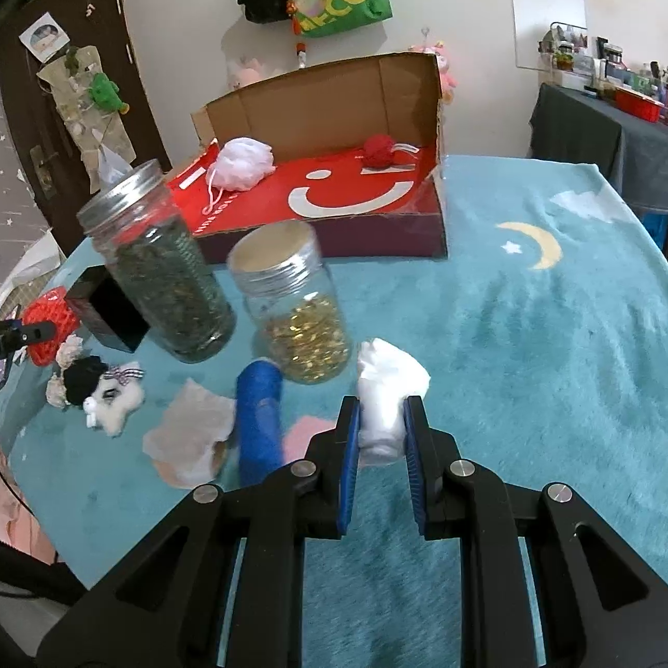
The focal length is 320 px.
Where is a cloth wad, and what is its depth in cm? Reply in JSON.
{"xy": [392, 377], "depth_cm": 12.0}
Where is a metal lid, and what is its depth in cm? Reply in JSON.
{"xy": [271, 261], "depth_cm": 11.9}
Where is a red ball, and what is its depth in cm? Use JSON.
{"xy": [377, 156], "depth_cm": 33.5}
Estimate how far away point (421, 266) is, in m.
0.22
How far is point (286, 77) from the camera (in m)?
0.33
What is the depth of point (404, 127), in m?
0.36
